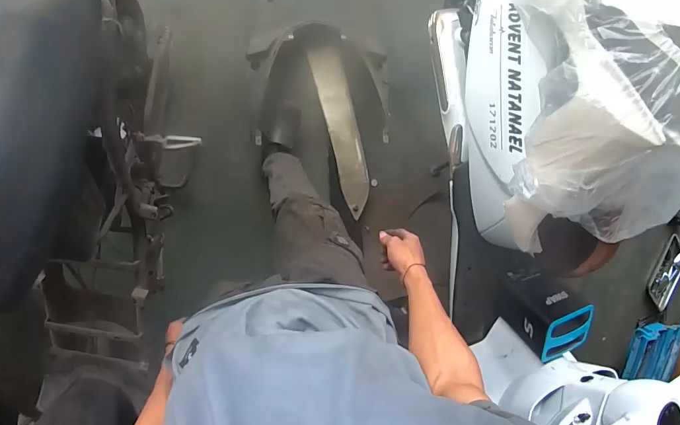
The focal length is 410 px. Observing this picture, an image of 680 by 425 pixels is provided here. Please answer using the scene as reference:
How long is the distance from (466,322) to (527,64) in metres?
0.839

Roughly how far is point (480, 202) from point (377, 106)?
54.1 cm

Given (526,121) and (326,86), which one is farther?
(326,86)

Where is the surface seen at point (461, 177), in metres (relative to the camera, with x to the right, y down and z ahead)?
(0.331, -0.092, 1.067)

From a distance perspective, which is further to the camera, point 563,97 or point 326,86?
point 326,86

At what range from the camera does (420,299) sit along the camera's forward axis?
2.026 ft

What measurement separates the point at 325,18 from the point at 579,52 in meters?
0.995

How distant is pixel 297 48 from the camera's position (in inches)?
51.37

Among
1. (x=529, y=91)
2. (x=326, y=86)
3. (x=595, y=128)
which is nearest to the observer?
(x=595, y=128)

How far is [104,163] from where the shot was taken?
780 millimetres

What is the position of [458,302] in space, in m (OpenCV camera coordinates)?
(0.388, 0.288, 1.258)

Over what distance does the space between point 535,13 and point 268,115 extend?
0.883 meters

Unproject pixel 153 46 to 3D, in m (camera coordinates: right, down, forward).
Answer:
(-0.473, -0.436, 0.916)

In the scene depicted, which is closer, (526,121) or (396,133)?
(526,121)

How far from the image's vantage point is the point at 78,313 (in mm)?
1085

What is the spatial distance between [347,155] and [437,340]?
95.6 cm

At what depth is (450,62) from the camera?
1126 mm

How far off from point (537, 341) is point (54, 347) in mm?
1433

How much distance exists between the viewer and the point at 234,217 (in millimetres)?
1281

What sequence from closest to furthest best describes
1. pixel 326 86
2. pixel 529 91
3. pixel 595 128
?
pixel 595 128
pixel 529 91
pixel 326 86

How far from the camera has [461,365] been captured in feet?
1.555

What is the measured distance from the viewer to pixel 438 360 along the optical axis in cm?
49.0

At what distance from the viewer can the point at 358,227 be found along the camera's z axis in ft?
4.765
